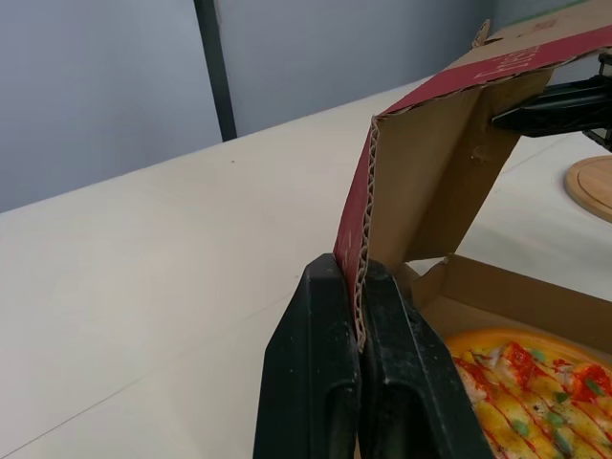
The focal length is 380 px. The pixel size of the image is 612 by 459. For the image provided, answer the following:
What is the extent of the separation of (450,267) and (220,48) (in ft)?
2.530

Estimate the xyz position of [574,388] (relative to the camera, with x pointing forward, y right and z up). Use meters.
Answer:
(0.247, 0.174, -0.104)

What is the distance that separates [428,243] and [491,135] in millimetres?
99

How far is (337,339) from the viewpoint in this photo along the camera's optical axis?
0.063 meters

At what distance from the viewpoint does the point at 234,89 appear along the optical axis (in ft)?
3.046

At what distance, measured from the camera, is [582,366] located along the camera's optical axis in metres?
0.258

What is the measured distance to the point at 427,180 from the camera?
259 mm

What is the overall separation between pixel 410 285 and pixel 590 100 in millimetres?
174

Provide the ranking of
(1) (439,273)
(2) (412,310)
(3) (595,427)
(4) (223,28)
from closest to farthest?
(2) (412,310) < (3) (595,427) < (1) (439,273) < (4) (223,28)

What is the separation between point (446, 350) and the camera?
6.4 centimetres

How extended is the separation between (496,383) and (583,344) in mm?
103

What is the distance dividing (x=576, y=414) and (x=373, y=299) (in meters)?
0.248

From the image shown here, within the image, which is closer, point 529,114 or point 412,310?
point 412,310

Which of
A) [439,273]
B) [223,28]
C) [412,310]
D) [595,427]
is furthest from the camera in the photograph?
[223,28]

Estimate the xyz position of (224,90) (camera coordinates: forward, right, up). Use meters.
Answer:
(0.902, -0.203, 0.337)

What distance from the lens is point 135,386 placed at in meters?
0.302

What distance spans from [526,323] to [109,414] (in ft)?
1.103

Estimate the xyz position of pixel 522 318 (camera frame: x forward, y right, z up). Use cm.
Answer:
(30.7, 17.5, -7.2)

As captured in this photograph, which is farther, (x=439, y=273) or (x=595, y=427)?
(x=439, y=273)

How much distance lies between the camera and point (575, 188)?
0.474 metres

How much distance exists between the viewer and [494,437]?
22.9 centimetres

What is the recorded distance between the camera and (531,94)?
0.831ft

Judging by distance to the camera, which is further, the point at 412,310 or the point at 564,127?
the point at 564,127
